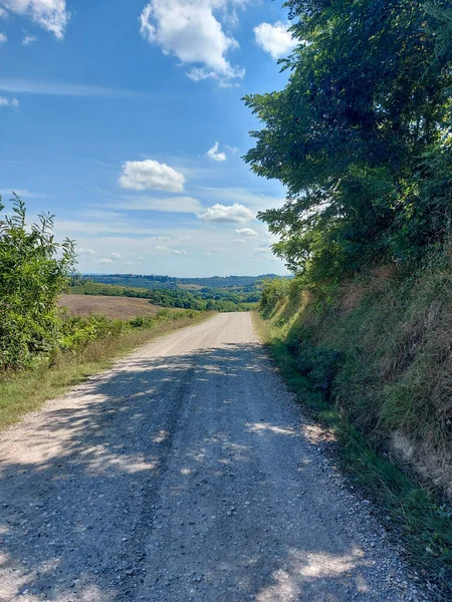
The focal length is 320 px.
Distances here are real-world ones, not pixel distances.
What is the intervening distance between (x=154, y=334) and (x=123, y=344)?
4644 mm

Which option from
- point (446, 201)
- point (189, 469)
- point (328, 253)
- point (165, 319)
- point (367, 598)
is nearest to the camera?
point (367, 598)

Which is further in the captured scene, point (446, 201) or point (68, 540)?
point (446, 201)

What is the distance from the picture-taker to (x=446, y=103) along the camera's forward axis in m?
7.62

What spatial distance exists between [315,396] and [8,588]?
5681 millimetres

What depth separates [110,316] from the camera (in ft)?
97.7

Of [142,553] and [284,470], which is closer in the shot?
[142,553]

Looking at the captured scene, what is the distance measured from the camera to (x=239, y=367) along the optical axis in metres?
10.0

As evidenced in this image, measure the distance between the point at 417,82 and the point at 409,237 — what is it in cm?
428

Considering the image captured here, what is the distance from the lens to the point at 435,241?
6.08 meters

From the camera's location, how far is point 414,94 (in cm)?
791

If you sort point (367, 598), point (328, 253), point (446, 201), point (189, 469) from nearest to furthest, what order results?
1. point (367, 598)
2. point (189, 469)
3. point (446, 201)
4. point (328, 253)

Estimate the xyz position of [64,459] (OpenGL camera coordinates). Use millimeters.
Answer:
(-2182, -2141, -4270)

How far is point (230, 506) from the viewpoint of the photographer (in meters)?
3.34

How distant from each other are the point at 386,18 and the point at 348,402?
7720 mm

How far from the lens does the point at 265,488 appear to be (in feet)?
12.1

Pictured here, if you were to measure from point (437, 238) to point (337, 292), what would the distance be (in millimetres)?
4350

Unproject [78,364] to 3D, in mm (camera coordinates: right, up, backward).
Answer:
(-4548, -1971, -9750)

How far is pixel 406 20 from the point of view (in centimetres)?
635

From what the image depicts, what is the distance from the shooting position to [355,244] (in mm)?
8312

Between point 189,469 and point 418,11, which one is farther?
point 418,11

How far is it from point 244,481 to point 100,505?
63.7 inches

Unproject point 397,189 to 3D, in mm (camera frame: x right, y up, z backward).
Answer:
(3603, 2356, -6637)
